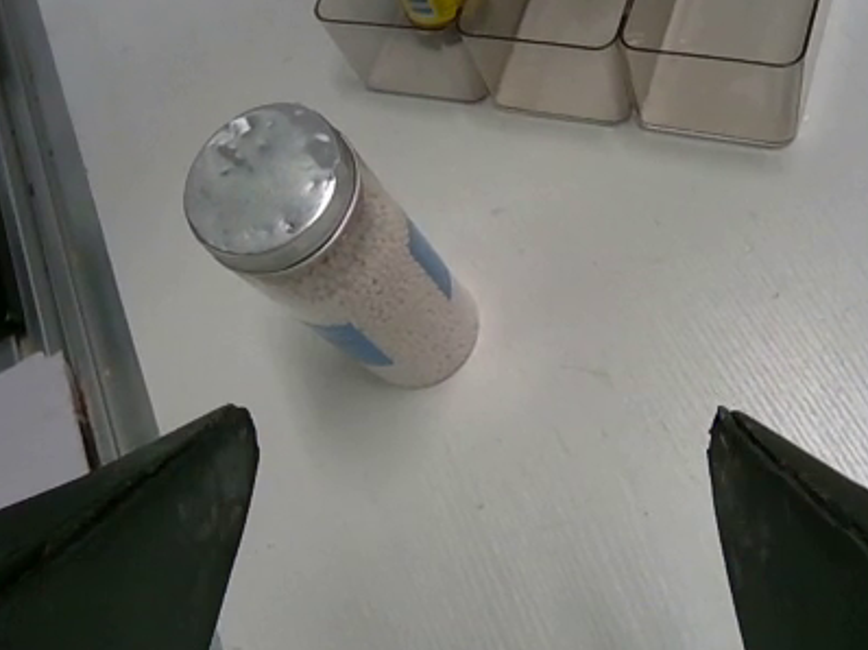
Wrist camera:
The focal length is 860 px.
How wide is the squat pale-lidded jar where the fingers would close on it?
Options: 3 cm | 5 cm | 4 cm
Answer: 5 cm
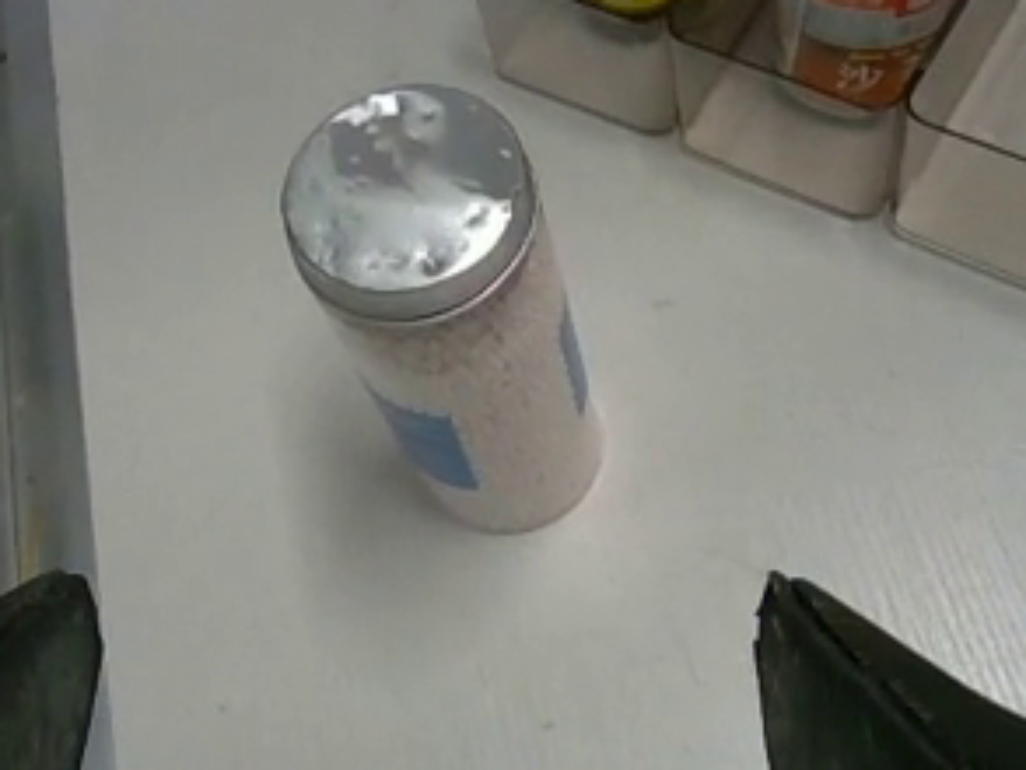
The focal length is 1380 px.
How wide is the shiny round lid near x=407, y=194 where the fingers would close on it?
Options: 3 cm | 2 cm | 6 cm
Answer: 6 cm
